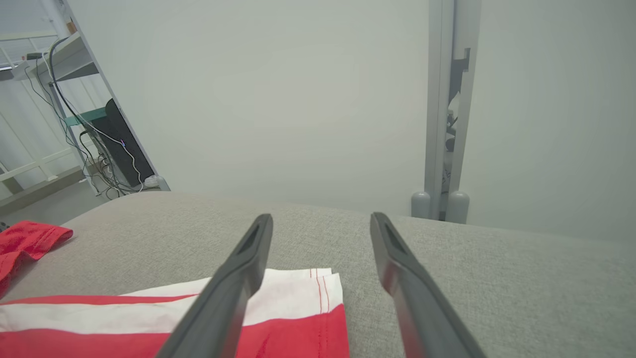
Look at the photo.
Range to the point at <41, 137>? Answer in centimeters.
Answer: 196.2 centimetres.
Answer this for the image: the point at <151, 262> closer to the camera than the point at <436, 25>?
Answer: Yes.
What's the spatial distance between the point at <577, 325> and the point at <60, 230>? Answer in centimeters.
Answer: 57.6 centimetres.
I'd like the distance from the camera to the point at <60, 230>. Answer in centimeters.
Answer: 34.6 centimetres.
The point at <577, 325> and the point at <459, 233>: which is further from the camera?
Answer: The point at <459, 233>.
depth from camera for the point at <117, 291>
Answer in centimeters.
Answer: 23.6 centimetres.
